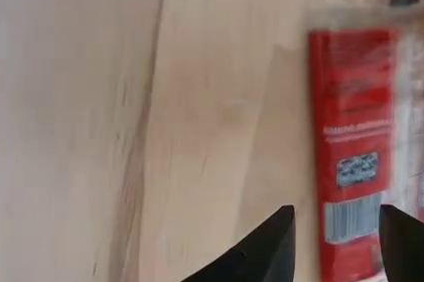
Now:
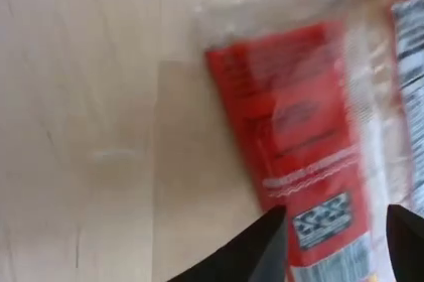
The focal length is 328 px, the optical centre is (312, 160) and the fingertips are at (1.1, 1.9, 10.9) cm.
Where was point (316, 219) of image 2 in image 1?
[353, 166]
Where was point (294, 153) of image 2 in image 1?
[348, 113]
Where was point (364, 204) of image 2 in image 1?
[387, 166]
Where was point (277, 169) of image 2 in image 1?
[335, 121]
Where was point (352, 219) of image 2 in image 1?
[377, 175]
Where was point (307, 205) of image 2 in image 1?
[349, 154]
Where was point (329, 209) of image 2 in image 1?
[364, 162]
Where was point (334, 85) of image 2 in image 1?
[385, 73]
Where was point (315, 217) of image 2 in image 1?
[353, 164]
